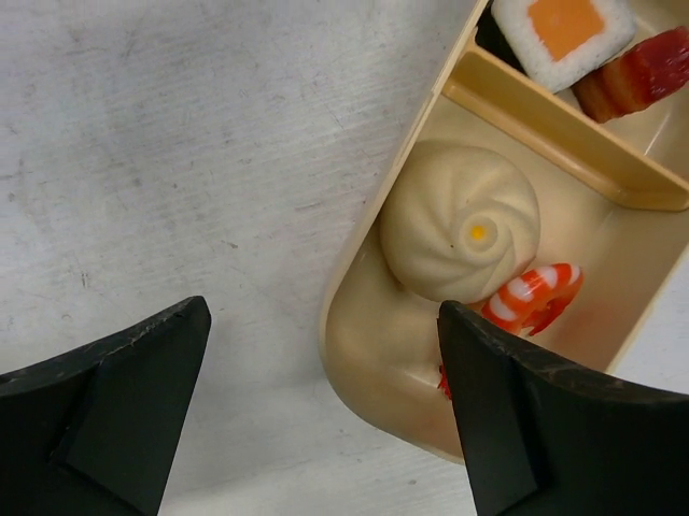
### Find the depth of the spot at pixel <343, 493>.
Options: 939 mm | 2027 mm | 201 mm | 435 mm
201 mm

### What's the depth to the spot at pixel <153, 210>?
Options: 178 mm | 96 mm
178 mm

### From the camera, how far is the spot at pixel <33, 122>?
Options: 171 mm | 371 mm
171 mm

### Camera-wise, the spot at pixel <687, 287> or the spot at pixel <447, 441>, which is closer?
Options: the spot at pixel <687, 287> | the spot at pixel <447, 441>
the spot at pixel <447, 441>

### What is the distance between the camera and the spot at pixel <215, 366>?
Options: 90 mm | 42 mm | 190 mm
190 mm

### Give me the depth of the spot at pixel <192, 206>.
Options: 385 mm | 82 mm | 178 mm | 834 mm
178 mm

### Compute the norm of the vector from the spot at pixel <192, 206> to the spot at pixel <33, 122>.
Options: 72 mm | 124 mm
72 mm

